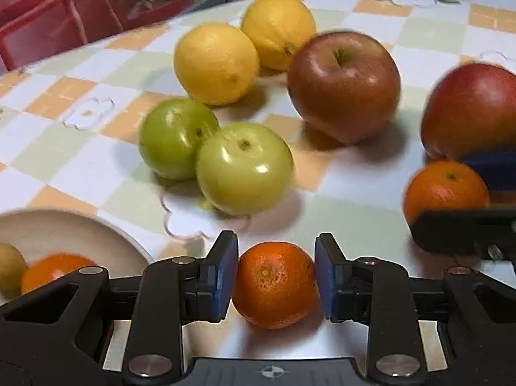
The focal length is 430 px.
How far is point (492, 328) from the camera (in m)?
0.066
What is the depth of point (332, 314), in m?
0.108
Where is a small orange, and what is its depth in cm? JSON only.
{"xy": [274, 294], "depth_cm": 14.2}
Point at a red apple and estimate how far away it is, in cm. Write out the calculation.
Location: (342, 76)
Edges: (293, 56), (395, 110)
Apparent size = sqrt((395 - 293)^2 + (110 - 56)^2) = 115 px
Real size ≈ 6.3 cm
Depth = focal length * real size / apparent size = 430 * 6.3 / 115 = 23.6 cm
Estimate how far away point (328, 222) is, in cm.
21.1
